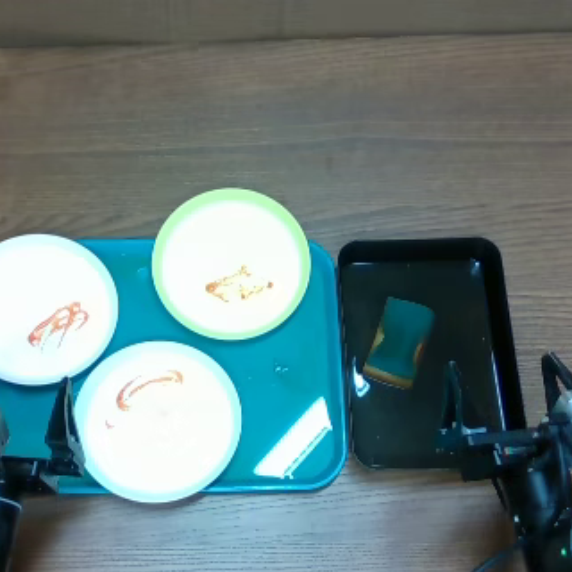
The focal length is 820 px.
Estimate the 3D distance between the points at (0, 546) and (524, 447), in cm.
44.4
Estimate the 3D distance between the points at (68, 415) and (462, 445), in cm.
34.6
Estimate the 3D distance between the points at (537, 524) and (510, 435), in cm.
7.4
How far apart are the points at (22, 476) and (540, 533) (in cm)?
43.0
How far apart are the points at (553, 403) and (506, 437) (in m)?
0.101
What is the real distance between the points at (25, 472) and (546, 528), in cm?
43.3
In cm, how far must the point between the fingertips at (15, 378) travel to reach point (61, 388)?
5.4
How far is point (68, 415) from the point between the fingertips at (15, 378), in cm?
6.4
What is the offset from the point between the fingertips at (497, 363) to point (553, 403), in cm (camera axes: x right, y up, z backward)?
5.3, -3.6, -0.4
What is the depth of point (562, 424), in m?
0.743
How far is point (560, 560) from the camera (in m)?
0.607
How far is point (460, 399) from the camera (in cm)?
70.7
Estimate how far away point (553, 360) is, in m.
0.741
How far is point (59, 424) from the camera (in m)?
0.707
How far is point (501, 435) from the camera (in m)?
0.682
